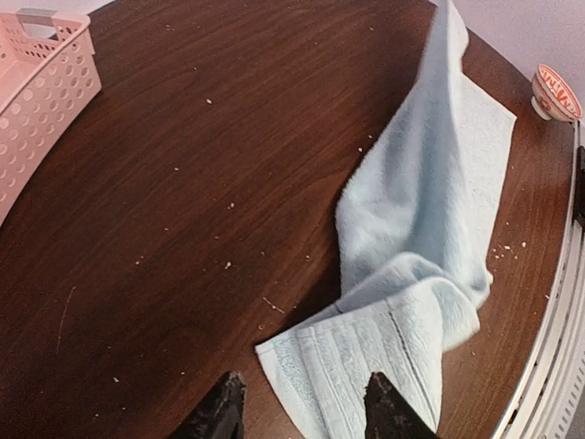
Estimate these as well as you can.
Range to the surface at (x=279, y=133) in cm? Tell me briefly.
26.9 cm, roughly.

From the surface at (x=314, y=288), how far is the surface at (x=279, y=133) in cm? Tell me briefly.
14.1 cm

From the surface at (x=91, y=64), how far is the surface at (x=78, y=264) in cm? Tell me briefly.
They're about 18.7 cm apart.

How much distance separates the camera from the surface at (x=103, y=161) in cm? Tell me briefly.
Around 22.8 cm.

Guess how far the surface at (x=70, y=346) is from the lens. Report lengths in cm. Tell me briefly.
Looks like 17.4 cm.

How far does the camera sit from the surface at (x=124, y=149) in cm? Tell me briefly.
Roughly 23.6 cm from the viewpoint.

